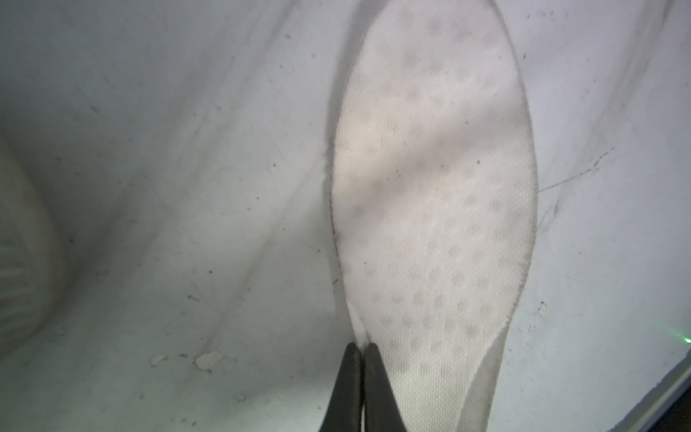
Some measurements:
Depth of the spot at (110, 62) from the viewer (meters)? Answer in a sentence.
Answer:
The z-distance from the camera to the spot at (110, 62) is 0.066 m.
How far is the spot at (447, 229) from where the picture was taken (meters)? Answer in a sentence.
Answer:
Seen from the camera, the spot at (447, 229) lies at a depth of 0.093 m.
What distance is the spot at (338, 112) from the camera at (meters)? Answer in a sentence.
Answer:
The camera sees the spot at (338, 112) at a depth of 0.080 m.
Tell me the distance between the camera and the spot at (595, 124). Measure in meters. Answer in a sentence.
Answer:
Seen from the camera, the spot at (595, 124) lies at a depth of 0.105 m.
